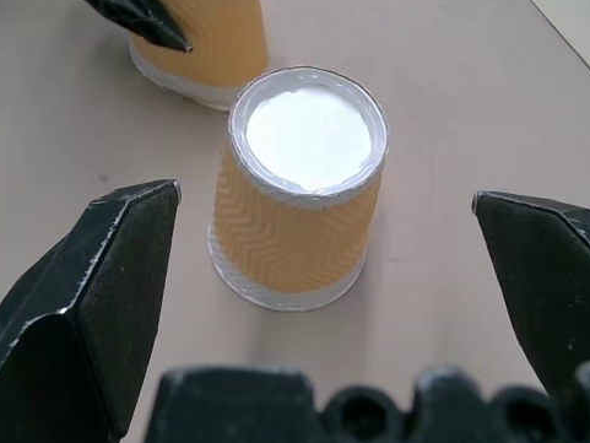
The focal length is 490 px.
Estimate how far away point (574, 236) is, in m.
0.07
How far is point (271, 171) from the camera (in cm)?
15.3
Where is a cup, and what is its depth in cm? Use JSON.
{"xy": [307, 146], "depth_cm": 16.2}
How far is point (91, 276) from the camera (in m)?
0.06
